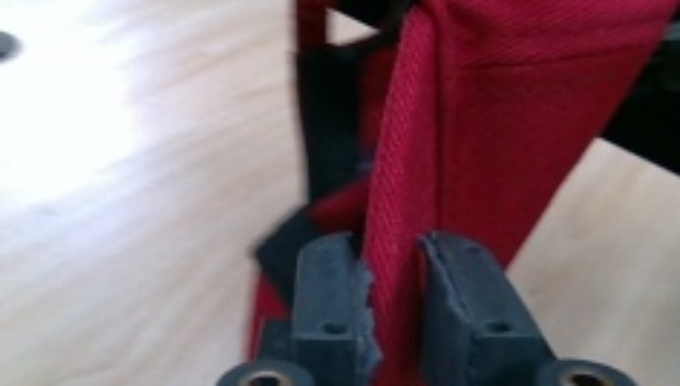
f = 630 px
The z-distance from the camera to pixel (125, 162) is 355 millimeters.
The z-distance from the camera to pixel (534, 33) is 137 millimeters.
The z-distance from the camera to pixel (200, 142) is 380 millimeters.
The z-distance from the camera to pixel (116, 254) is 302 millimeters.
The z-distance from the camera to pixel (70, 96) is 395 millimeters.
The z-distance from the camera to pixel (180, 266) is 303 millimeters.
